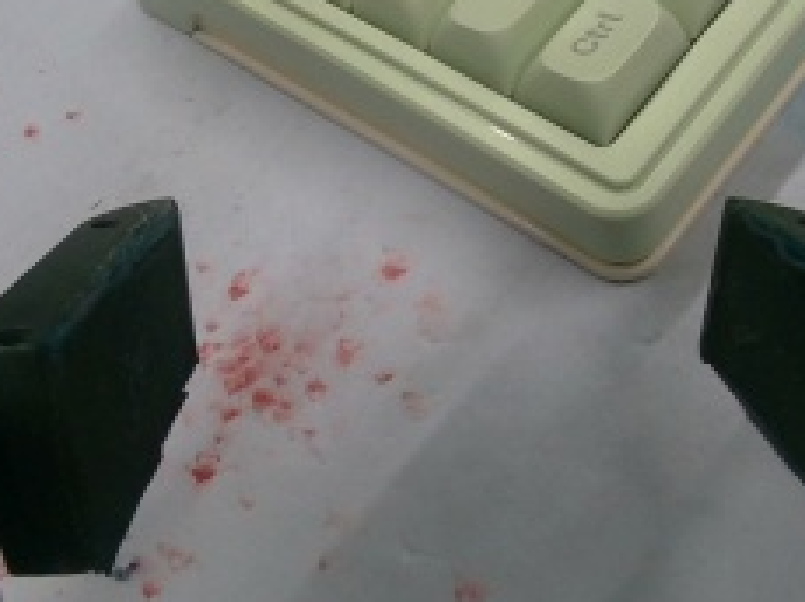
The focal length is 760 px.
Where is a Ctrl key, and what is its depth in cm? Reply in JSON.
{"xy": [607, 61], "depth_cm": 11.3}
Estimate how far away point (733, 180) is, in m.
0.130
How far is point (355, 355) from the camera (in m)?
0.138
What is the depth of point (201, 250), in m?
0.159
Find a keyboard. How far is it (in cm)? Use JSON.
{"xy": [561, 33], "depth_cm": 11.8}
